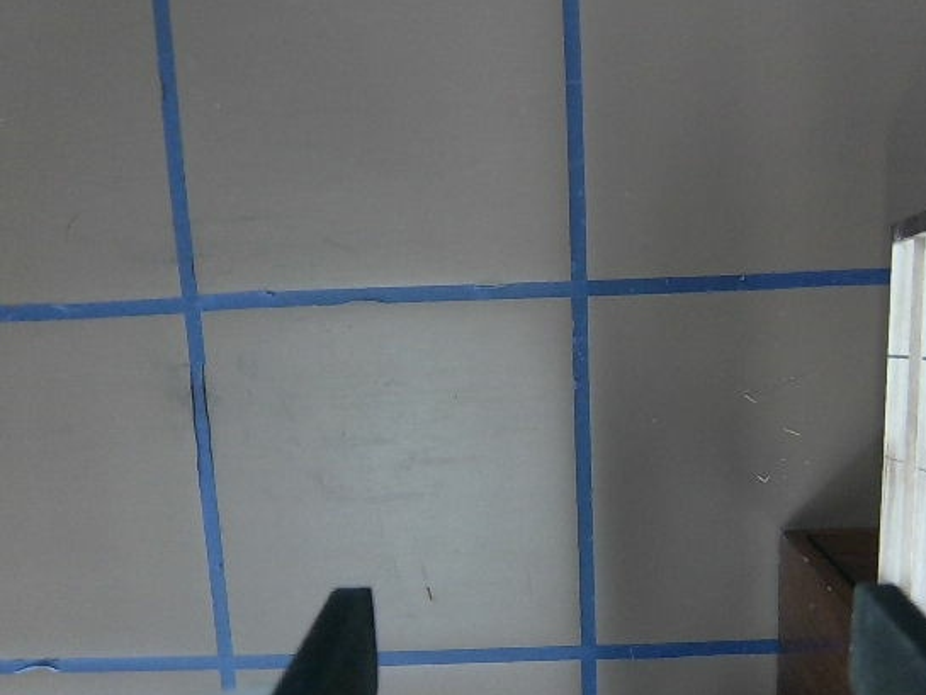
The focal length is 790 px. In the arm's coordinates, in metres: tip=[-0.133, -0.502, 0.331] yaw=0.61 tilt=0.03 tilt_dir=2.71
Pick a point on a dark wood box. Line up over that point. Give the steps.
Dark wood box: pixel (833, 649)
Where the gripper would land: (577, 427)
Offset right in the image ≈ 0.131 m
Offset up in the image ≈ -0.106 m
Image right, in the arm's axes = (cos(yaw), sin(yaw)) = (cos(0.61), sin(0.61)) = (0.820, 0.573)
Image up, in the arm's axes = (-sin(yaw), cos(yaw)) = (-0.573, 0.820)
Move = offset right * image right + offset up * image up = 0.131 * (0.820, 0.573) + (-0.106) * (-0.573, 0.820) = (0.168, -0.012) m
Target = tip + move = (-0.133, -0.502) + (0.168, -0.012) = (0.035, -0.514) m
Distance to move = sqrt(0.168^2 + (-0.012)^2) = 0.168 m
Lined up already (within 0.02 m)? 0.168 >= 0.02, so no
